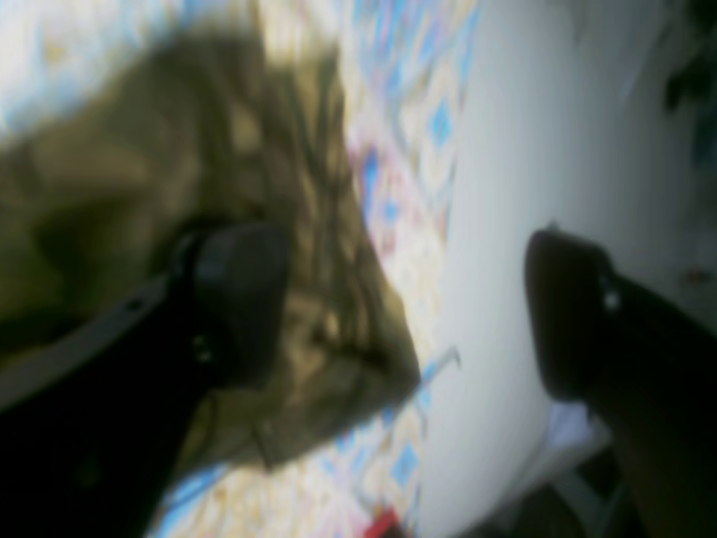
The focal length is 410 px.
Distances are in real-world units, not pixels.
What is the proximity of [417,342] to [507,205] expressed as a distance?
15.7 cm

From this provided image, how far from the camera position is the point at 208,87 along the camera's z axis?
0.210 m

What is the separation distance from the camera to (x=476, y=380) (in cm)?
37.3

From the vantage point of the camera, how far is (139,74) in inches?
7.60

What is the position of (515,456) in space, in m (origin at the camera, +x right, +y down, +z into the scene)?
(0.168, 0.200, 0.420)

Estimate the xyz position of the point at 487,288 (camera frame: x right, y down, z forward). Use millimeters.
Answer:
(119, 18, 367)

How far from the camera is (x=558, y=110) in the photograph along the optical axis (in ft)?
1.329

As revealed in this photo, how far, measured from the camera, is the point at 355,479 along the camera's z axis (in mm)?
301

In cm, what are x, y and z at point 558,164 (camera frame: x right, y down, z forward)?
(21.2, -11.0, 41.5)

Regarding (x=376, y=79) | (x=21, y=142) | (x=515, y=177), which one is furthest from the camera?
(x=515, y=177)

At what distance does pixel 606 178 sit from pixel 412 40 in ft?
1.113

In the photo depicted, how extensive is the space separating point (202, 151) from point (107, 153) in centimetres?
4.1

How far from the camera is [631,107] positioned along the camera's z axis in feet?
1.683

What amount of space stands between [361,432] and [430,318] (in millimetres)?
101

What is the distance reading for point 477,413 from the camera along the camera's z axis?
0.378 meters

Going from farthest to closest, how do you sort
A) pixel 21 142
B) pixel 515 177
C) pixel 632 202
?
pixel 632 202, pixel 515 177, pixel 21 142

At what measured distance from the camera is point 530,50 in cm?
36.7

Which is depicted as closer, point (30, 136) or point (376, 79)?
point (30, 136)

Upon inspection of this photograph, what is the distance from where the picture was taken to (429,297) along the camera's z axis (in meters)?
0.325

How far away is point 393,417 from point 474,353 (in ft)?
0.331

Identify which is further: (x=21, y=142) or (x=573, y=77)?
(x=573, y=77)

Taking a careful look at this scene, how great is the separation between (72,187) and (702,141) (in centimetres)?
92.7

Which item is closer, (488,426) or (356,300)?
(356,300)
